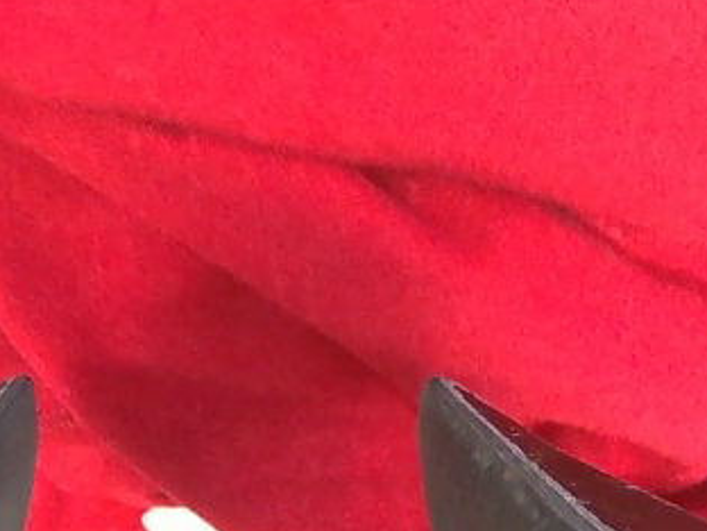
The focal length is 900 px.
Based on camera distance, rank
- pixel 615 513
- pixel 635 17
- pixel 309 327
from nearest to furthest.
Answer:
pixel 615 513
pixel 635 17
pixel 309 327

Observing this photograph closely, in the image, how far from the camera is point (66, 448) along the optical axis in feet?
0.582

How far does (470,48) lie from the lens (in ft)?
0.481

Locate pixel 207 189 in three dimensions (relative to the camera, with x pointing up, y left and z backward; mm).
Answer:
(13, 25, -152)

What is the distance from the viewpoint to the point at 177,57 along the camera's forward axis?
5.65 inches

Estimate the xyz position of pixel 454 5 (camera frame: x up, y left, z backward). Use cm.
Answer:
(4.1, -1.5, -14.4)

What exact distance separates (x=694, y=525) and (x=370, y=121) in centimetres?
8.2

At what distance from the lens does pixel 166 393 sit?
0.560 feet

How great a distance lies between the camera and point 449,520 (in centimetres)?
13.2

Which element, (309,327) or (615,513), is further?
(309,327)

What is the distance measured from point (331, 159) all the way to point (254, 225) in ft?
0.057

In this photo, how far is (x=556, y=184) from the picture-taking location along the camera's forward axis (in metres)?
0.157

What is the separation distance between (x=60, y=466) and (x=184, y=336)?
0.042 meters

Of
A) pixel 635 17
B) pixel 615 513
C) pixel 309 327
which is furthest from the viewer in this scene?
pixel 309 327

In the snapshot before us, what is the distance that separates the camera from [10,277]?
15.8 cm

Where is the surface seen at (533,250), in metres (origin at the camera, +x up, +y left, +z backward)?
(0.002, -0.031, -0.162)

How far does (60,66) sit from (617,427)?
11.5cm

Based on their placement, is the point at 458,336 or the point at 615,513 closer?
the point at 615,513

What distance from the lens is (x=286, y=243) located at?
155mm

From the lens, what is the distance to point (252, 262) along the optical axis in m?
0.158

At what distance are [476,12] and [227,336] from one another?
2.91 inches

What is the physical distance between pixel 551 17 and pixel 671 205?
3.9 centimetres
